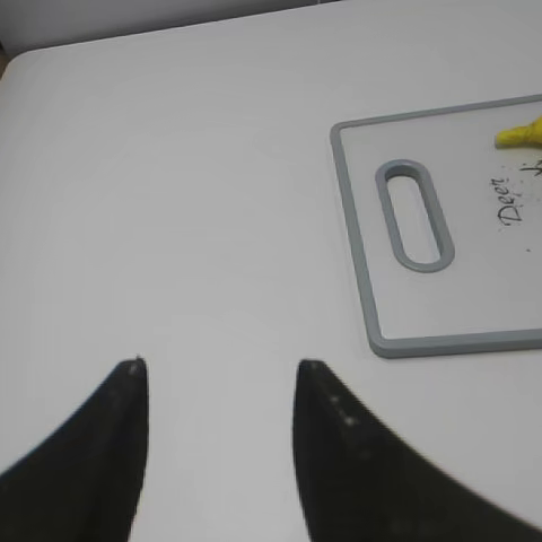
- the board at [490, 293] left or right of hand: right
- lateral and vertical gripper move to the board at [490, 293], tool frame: right 18.1 centimetres / down 8.0 centimetres
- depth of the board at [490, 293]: 36.8 centimetres
